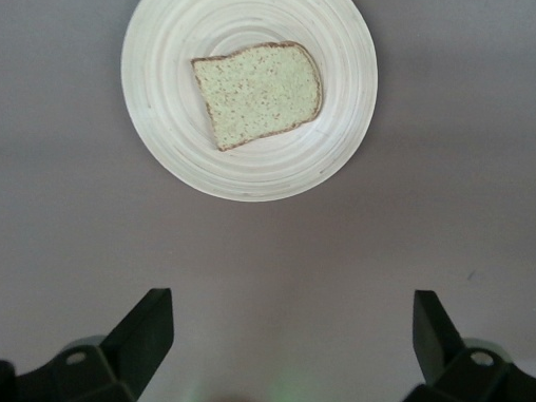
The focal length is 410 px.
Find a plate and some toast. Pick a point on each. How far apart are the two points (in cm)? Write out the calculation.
Plate: pixel (168, 30), depth: about 47.7 cm
Toast: pixel (257, 94), depth: about 50.6 cm
Difference in the image plane: about 12.4 cm
Depth difference = 50.6 - 47.7 = 2.9 cm
Total distance = sqrt(difference in the image plane^2 + depth difference^2) = sqrt(12.4^2 + 2.9^2) = 12.7 cm
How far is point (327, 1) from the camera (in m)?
0.48
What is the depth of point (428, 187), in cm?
59.2
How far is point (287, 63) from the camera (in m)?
0.50
